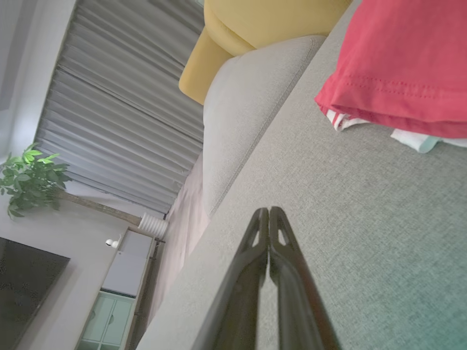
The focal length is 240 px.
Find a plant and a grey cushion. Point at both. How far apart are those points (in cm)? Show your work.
Plant: pixel (33, 179), depth ≈ 257.1 cm
Grey cushion: pixel (243, 110), depth ≈ 66.5 cm
Gap in the image plane ≈ 249.6 cm
Depth gap = 257.1 - 66.5 = 190.6 cm
Distance = √(gap in the image plane² + depth gap²) = √(249.6² + 190.6²) = 314.1 cm
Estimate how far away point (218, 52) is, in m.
2.39
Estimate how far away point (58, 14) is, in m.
2.57
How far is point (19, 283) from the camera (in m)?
1.98
